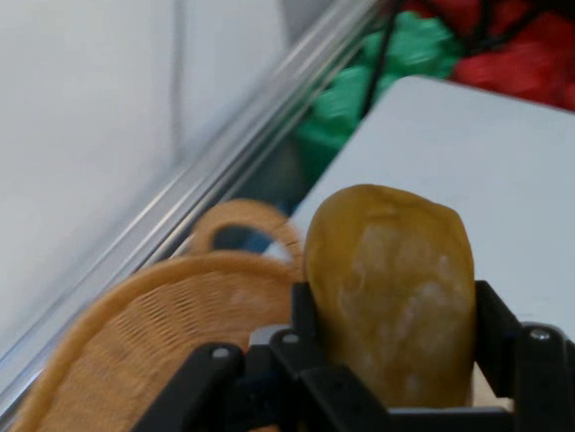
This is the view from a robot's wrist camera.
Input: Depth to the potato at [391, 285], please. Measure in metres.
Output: approximately 0.156 metres
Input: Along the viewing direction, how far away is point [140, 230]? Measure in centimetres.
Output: approximately 73.6 centimetres
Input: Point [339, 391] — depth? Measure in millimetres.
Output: approximately 109 millimetres
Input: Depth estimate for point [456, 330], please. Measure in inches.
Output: approximately 6.1 inches
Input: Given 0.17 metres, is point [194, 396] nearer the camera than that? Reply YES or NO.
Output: YES
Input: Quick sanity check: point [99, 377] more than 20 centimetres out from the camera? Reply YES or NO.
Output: YES
